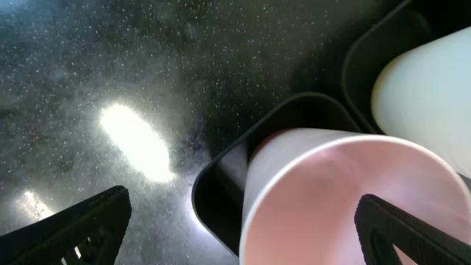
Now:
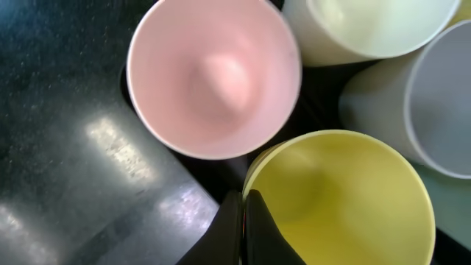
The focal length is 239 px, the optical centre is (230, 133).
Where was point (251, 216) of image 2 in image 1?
on the gripper
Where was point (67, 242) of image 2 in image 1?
out of view
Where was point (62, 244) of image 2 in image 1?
out of view
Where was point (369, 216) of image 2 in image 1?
out of view
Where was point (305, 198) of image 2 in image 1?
out of view
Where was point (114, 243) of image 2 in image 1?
out of view
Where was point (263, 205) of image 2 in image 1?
on the gripper
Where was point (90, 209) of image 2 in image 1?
out of view
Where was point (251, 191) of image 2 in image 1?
on the gripper
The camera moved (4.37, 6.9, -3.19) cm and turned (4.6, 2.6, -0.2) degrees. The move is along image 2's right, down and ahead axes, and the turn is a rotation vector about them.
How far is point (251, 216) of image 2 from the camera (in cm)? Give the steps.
Same point in image 1: it moves with the camera, so can't triangulate
Estimated depth: about 8.0 cm
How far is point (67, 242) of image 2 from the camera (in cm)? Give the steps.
Same point in image 1: out of view, so can't triangulate
Estimated depth: about 18.8 cm
